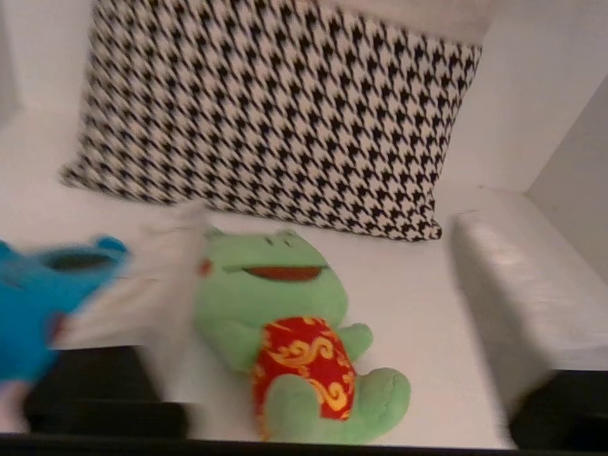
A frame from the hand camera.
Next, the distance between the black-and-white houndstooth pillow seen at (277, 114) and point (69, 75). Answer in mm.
290 millimetres
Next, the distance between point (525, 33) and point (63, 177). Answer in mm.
623 millimetres
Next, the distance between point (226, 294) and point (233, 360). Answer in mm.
52 millimetres
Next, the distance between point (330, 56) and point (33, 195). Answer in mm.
356 millimetres
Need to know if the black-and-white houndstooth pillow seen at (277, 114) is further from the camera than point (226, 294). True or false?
True
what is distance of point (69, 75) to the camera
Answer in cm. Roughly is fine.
52 centimetres
